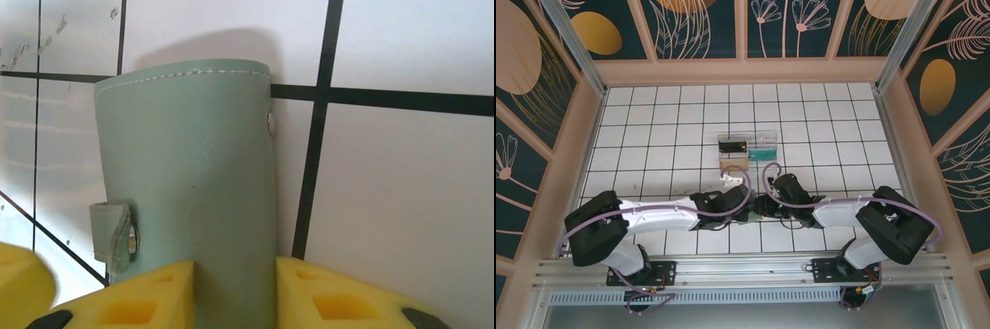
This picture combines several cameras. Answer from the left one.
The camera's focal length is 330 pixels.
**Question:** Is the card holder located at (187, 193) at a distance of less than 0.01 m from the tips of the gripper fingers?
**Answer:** No

